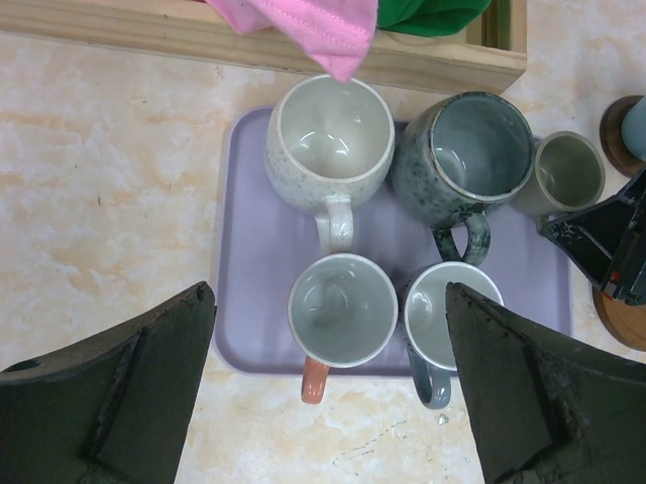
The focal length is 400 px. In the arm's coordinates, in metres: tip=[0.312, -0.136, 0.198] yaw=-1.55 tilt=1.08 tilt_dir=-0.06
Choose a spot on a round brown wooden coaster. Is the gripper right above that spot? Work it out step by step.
Round brown wooden coaster: pixel (629, 165)
Where the gripper would land: (303, 308)
Gap right in the image ≈ 0.319 m
Gap up in the image ≈ 0.138 m
Image right, in the arm's axes = (cos(yaw), sin(yaw)) = (cos(-1.55), sin(-1.55)) = (0.021, -1.000)
Image up, in the arm's axes = (-sin(yaw), cos(yaw)) = (1.000, 0.021)
Move = gap right × image right + gap up × image up = 0.319 × (0.021, -1.000) + 0.138 × (1.000, 0.021) = (0.145, -0.316) m
New position = tip + move = (0.312, -0.136) + (0.145, -0.316) = (0.457, -0.452) m
Distance to move = √(0.145² + (-0.316)²) = 0.348 m
Lined up (within 0.02 m)? 0.348 ≥ 0.02, so no
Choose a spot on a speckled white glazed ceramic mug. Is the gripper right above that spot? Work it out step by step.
Speckled white glazed ceramic mug: pixel (330, 135)
Where the gripper would land: (303, 308)
Gap right in the image ≈ 0.021 m
Gap up in the image ≈ 0.145 m
Image right, in the arm's axes = (cos(yaw), sin(yaw)) = (cos(-1.55), sin(-1.55)) = (0.021, -1.000)
Image up, in the arm's axes = (-sin(yaw), cos(yaw)) = (1.000, 0.021)
Move = gap right × image right + gap up × image up = 0.021 × (0.021, -1.000) + 0.145 × (1.000, 0.021) = (0.145, -0.018) m
New position = tip + move = (0.312, -0.136) + (0.145, -0.018) = (0.457, -0.154) m
Distance to move = √(0.145² + (-0.018)²) = 0.146 m
Lined up (within 0.02 m)? 0.146 ≥ 0.02, so no
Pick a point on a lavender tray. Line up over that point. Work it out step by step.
Lavender tray: pixel (270, 241)
Where the gripper would land: (303, 308)
Gap right in the image ≈ -0.028 m
Gap up in the image ≈ 0.056 m
Image right, in the arm's axes = (cos(yaw), sin(yaw)) = (cos(-1.55), sin(-1.55)) = (0.021, -1.000)
Image up, in the arm's axes = (-sin(yaw), cos(yaw)) = (1.000, 0.021)
Move = gap right × image right + gap up × image up = -0.028 × (0.021, -1.000) + 0.056 × (1.000, 0.021) = (0.055, 0.029) m
New position = tip + move = (0.312, -0.136) + (0.055, 0.029) = (0.367, -0.107) m
Distance to move = √(0.055² + 0.029²) = 0.062 m
Already lined up (within 0.02 m)? 0.062 ≥ 0.02, so no
